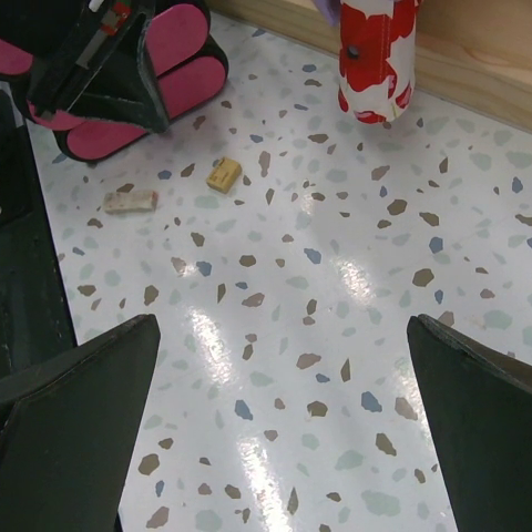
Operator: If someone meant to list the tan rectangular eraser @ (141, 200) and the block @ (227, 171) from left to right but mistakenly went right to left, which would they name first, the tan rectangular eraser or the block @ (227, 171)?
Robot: The block.
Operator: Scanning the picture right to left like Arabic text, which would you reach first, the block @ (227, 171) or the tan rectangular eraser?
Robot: The block.
